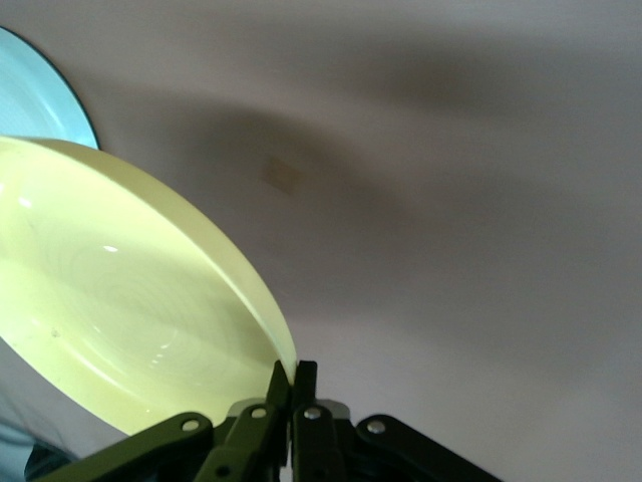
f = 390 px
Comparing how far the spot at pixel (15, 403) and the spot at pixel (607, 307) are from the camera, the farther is the spot at pixel (15, 403).
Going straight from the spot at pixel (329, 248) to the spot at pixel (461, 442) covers ten inches.
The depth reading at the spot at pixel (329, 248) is twelve inches.
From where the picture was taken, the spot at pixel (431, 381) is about fourteen inches away.
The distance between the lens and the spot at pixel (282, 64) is ten inches.
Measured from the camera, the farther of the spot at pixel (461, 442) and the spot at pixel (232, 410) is the spot at pixel (461, 442).
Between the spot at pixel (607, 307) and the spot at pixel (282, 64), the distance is eleven inches.
